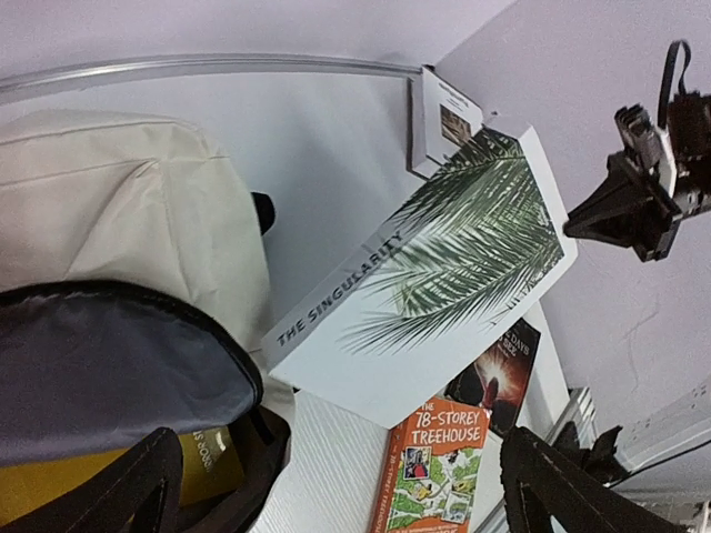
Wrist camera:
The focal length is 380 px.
the spot at pixel (x=229, y=391) distance from lens = 24.7 centimetres
the spot at pixel (x=502, y=93) distance from viewpoint = 64.2 centimetres
camera-to-spot at pixel (x=419, y=259) distance = 26.8 centimetres
the spot at pixel (x=424, y=446) range from camera = 39.0 centimetres
the spot at pixel (x=381, y=390) distance from the spot at pixel (x=419, y=259) = 13.5 centimetres
farther target (the spot at pixel (x=59, y=401), the spot at pixel (x=381, y=390)) = The spot at pixel (x=381, y=390)
the spot at pixel (x=59, y=401) to the spot at pixel (x=151, y=515) dist = 16.8 centimetres
straight-line distance the spot at pixel (x=424, y=446) to the spot at pixel (x=502, y=93) = 62.8 centimetres
